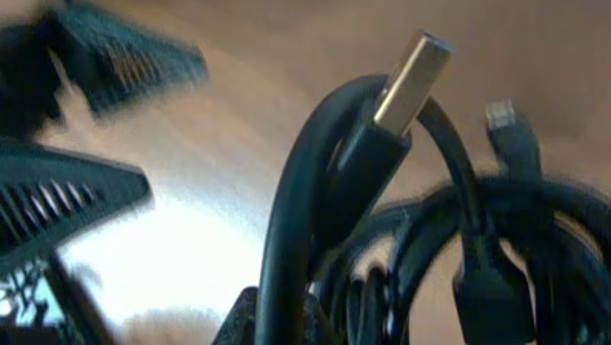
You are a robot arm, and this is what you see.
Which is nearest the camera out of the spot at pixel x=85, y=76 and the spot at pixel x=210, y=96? the spot at pixel x=85, y=76
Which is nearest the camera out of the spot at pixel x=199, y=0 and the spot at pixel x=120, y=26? the spot at pixel x=120, y=26
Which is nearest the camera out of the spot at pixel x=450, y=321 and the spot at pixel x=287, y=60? the spot at pixel x=450, y=321
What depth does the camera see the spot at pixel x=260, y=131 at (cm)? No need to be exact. 44 cm
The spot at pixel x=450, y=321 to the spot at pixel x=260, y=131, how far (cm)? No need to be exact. 22 cm
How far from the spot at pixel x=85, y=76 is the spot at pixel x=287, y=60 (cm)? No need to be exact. 21 cm
